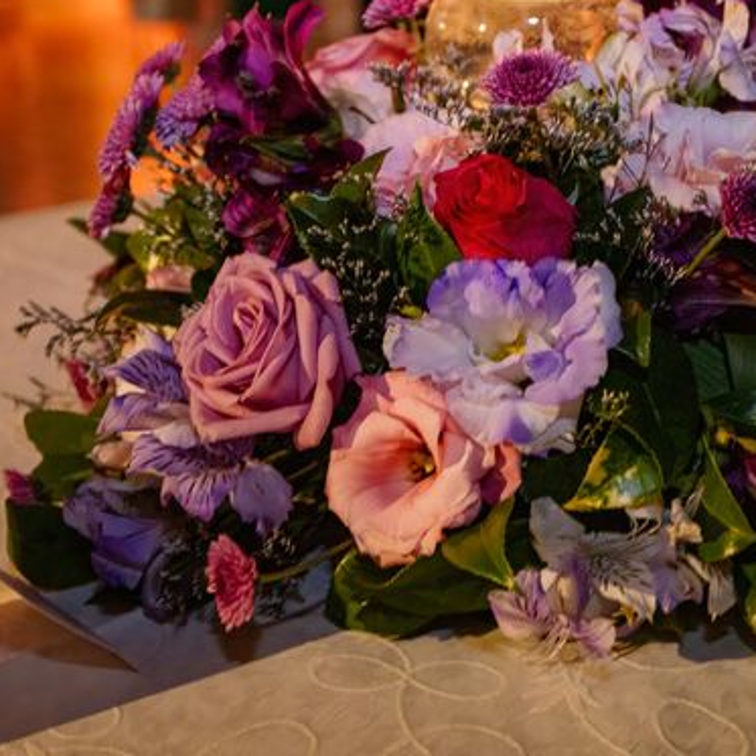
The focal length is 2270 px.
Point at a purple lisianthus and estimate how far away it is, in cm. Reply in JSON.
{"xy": [513, 345], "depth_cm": 81.7}
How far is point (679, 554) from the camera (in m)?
0.824
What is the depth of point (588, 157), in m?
0.861
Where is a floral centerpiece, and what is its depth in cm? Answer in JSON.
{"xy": [542, 329], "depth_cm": 81.0}
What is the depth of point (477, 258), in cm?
81.9
